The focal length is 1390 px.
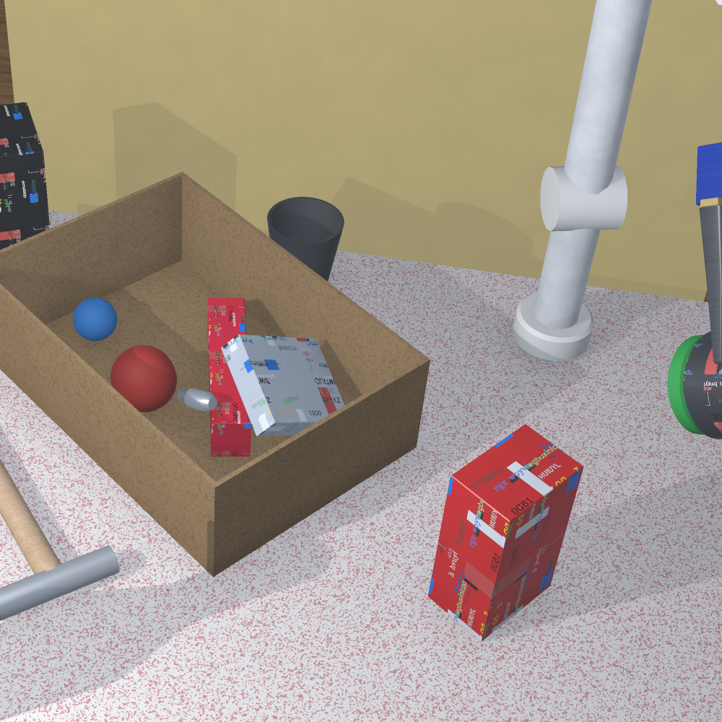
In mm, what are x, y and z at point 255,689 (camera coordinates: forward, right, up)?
(1167, -88, -276)

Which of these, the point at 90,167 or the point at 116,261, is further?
the point at 90,167

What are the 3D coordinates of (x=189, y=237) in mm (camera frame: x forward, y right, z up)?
(1540, -191, 138)

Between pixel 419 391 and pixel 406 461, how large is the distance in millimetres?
84

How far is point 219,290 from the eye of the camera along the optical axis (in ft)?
5.05

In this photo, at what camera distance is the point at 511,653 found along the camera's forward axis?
3.988ft

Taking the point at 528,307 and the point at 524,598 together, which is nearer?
the point at 524,598

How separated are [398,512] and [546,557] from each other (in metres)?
0.17

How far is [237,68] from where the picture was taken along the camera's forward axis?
1717 mm

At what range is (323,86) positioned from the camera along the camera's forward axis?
5.642 ft

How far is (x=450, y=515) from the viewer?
3.840 ft

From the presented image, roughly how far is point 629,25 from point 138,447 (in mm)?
588

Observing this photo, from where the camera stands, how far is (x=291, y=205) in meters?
1.54

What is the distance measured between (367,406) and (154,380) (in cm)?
22.0

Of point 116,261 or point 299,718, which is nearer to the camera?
point 299,718

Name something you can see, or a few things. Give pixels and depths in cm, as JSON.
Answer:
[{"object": "cup", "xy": [307, 227], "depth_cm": 156.1}]

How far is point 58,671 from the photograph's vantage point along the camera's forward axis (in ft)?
3.82

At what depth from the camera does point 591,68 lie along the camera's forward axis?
4.260ft
